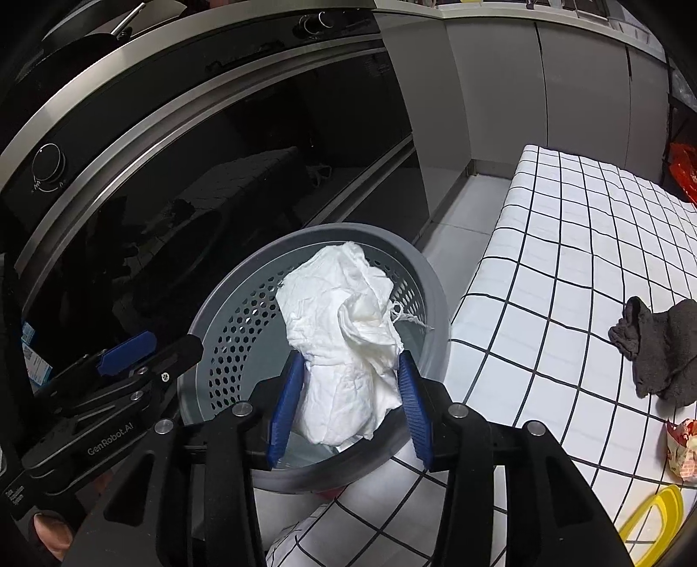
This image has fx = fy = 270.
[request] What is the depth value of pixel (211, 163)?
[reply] 28.5 cm
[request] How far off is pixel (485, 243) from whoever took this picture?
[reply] 79.1 cm
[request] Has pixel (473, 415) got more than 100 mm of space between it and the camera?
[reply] no
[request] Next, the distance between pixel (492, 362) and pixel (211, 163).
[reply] 37.8 cm
